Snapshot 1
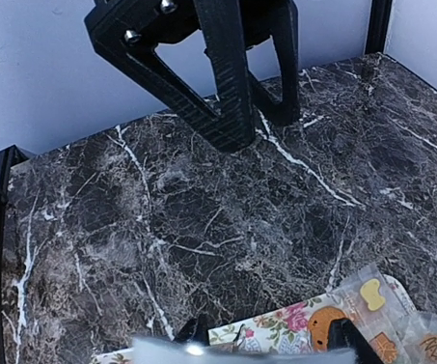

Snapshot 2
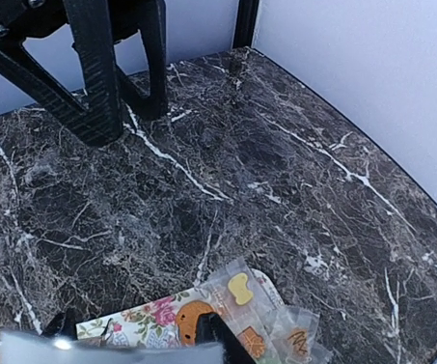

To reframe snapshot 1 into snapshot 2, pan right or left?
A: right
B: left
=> A
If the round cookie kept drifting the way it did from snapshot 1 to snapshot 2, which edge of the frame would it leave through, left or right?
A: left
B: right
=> A
